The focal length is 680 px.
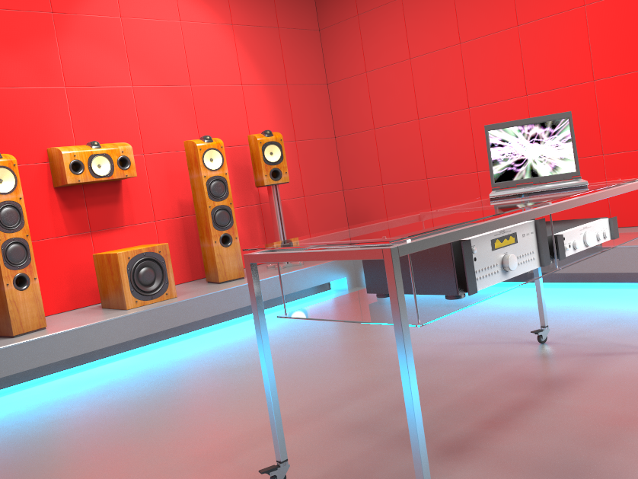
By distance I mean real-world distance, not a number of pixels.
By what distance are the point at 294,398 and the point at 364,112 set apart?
12.3 feet

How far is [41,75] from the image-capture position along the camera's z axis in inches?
177

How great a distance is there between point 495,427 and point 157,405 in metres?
1.50

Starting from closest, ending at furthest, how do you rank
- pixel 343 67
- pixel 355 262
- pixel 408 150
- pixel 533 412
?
pixel 533 412 → pixel 355 262 → pixel 408 150 → pixel 343 67

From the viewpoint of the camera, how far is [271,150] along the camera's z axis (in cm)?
512

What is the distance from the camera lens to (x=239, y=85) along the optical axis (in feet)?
18.4

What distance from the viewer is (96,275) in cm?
442

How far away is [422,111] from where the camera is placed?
5.54 metres

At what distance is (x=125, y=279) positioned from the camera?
4181 mm

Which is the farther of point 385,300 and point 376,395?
point 376,395

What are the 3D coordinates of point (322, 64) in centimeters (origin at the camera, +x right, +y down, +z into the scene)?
(3, -163, 625)

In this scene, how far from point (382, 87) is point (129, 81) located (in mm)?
2133

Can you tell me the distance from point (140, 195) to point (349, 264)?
1.66 metres

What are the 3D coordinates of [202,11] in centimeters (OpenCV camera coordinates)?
(-93, -182, 538)

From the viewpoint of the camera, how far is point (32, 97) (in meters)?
4.45

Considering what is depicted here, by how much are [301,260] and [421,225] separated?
0.33 meters

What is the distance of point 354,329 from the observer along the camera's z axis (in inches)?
151

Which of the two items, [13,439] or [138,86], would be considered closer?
[13,439]

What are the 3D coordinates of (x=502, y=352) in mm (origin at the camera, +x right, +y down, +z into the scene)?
(797, 491, 2920)

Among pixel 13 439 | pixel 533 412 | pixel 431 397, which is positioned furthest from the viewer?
pixel 13 439

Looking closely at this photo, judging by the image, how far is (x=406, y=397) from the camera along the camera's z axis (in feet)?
5.03

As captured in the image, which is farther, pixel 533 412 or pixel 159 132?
pixel 159 132

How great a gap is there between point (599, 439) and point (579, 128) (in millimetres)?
3155
